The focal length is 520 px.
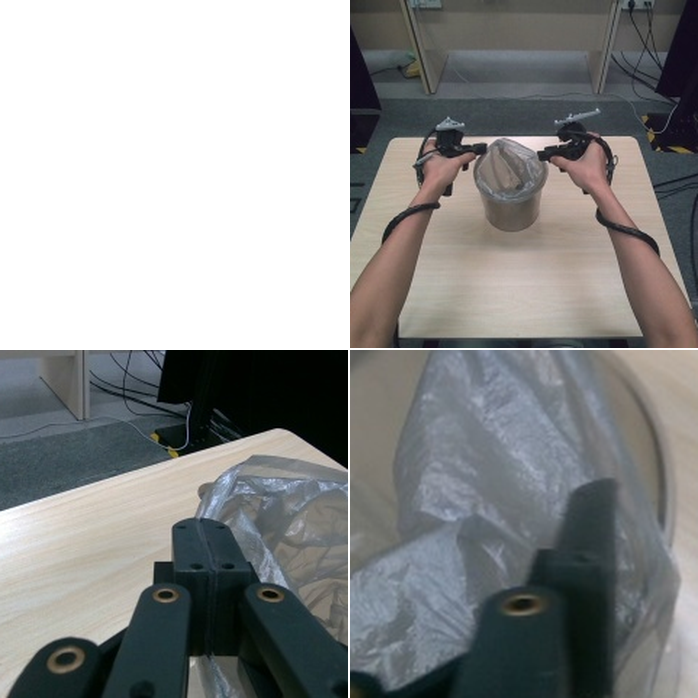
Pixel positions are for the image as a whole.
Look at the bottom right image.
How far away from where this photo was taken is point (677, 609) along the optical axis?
0.27 meters

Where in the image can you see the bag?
[417,436]

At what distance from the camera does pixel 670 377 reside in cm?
34.8

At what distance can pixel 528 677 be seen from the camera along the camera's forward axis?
5.7cm

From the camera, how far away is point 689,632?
0.26m

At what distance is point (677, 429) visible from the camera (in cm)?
32.5
